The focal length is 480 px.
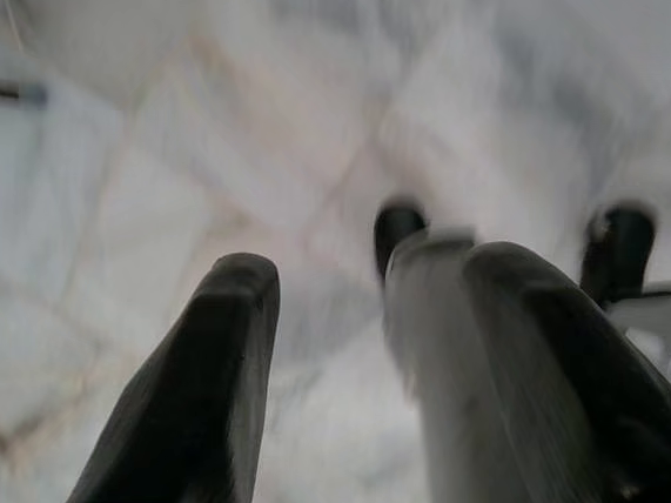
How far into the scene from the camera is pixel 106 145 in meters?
0.634

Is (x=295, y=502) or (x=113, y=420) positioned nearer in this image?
(x=113, y=420)

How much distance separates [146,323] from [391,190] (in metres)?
0.373

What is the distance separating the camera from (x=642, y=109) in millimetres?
578

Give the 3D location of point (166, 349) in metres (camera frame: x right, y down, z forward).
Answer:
(-0.023, 0.013, 0.066)

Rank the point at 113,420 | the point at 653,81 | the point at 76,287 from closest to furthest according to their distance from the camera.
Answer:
the point at 113,420
the point at 653,81
the point at 76,287

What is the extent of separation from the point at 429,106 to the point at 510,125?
0.340ft

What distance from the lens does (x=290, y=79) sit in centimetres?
60.6

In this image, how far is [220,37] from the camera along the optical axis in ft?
1.999

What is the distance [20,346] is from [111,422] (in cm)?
73.7

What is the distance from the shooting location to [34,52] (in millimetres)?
635

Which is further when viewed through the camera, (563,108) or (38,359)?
(38,359)

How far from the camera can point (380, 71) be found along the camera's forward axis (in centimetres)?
59.7

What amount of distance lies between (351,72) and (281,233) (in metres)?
0.224

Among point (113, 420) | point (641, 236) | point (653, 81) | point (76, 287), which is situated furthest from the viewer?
point (76, 287)

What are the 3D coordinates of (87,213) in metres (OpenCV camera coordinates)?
(-0.333, -0.051, 0.644)

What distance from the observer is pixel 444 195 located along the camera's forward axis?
0.605m

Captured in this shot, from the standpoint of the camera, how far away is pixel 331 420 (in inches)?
25.35

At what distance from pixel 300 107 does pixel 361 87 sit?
81 mm

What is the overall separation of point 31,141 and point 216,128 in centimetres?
25.7

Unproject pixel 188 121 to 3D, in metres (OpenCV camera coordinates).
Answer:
(-0.191, -0.169, 0.622)

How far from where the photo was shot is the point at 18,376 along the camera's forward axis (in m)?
0.674

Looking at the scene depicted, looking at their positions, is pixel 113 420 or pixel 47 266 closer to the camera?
pixel 113 420
